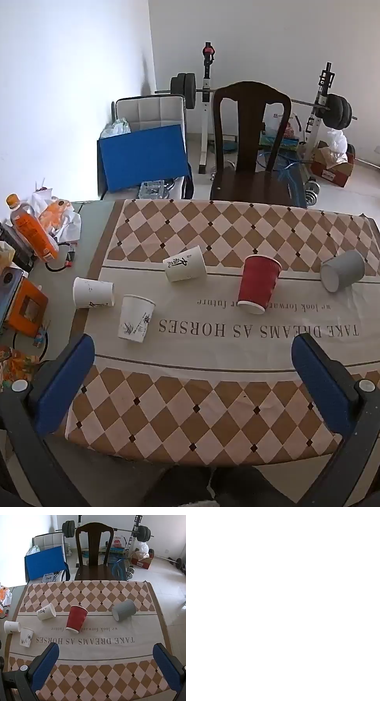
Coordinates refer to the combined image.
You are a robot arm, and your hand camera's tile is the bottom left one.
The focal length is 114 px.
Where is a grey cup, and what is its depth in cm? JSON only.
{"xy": [123, 610], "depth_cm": 53.1}
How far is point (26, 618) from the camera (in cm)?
53.4
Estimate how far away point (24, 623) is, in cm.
51.9
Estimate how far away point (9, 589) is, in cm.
63.7
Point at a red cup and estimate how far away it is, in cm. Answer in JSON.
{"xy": [76, 618], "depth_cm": 49.5}
